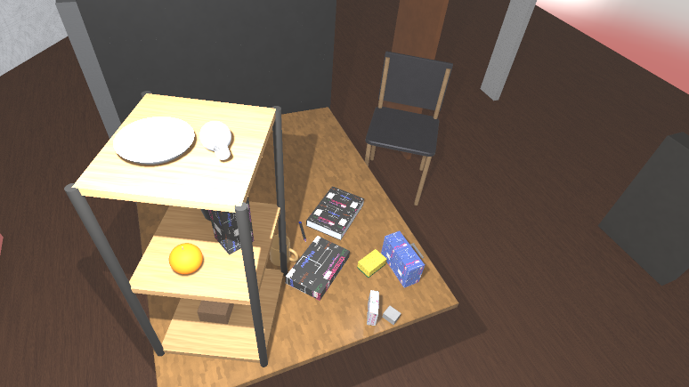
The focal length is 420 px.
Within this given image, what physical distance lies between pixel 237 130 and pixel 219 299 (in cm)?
38.3

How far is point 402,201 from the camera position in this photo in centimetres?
287.0

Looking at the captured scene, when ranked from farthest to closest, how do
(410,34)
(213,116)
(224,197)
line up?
1. (410,34)
2. (213,116)
3. (224,197)

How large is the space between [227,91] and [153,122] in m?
1.075

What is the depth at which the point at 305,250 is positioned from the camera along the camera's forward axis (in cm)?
142.3

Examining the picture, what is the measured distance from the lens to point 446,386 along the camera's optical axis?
1.983 meters

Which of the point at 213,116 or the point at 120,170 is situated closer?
the point at 120,170

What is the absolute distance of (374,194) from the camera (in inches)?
66.91

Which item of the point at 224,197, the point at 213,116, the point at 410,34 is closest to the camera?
the point at 224,197

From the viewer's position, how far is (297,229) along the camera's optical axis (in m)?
1.535

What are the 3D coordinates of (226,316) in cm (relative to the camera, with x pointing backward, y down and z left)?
(-120.8, 35.6, 34.1)

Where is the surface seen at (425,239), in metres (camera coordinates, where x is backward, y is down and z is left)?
(-2.638, 0.296, -0.519)

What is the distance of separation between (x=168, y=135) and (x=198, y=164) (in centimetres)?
10.4

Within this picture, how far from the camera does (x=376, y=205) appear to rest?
1.653m

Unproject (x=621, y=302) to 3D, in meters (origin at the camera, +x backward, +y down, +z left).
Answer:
(-2.401, 0.645, -1.632)

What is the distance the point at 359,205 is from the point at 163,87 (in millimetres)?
941

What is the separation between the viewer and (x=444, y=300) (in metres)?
1.365

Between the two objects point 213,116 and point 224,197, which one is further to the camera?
point 213,116

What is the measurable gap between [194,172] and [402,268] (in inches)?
31.36

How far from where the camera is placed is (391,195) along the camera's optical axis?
9.534 ft

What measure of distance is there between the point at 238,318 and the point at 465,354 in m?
1.348

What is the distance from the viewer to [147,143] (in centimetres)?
81.9
